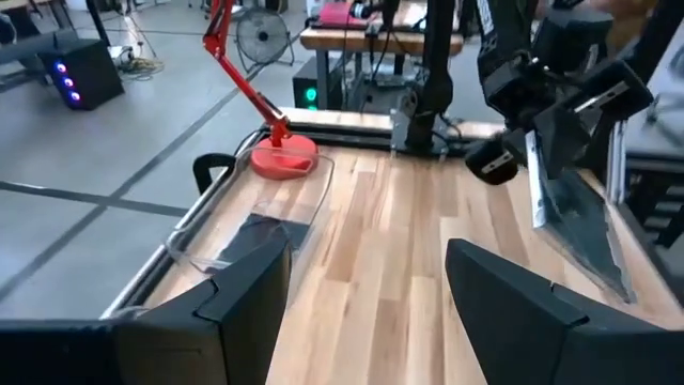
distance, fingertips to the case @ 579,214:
29 cm
